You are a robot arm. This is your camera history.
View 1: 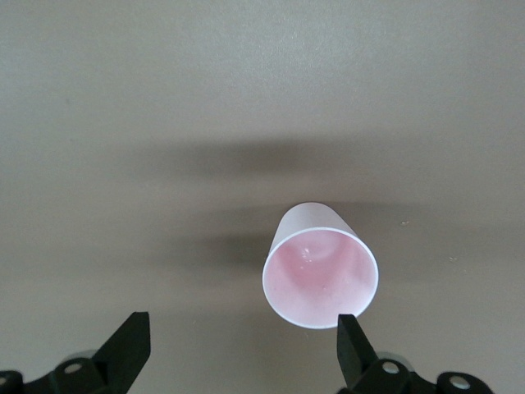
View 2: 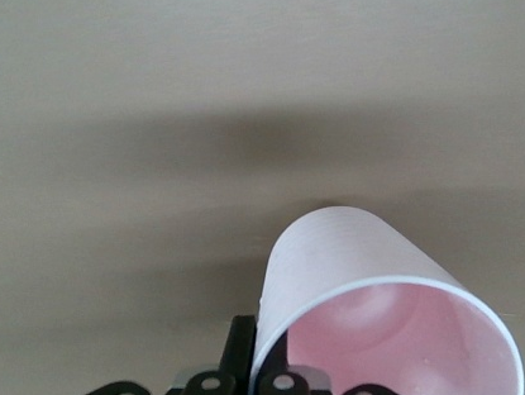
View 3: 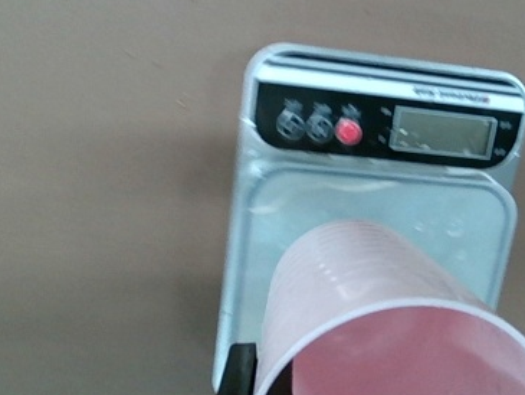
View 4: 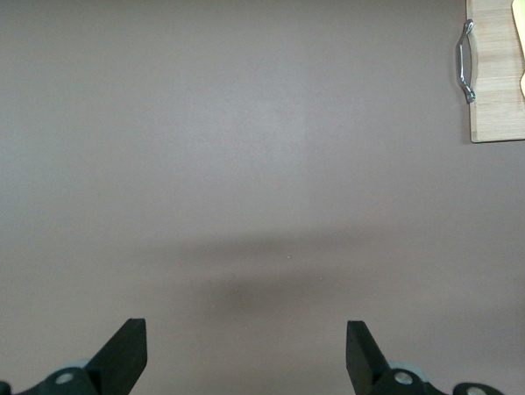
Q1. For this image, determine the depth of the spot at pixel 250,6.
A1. 50.1cm

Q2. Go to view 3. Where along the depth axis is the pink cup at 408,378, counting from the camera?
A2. 19.6cm

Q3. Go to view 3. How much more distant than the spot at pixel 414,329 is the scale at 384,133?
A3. 7.2cm

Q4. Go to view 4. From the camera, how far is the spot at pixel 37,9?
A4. 50.5cm

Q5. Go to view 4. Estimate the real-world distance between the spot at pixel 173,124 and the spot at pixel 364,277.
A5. 37.5cm

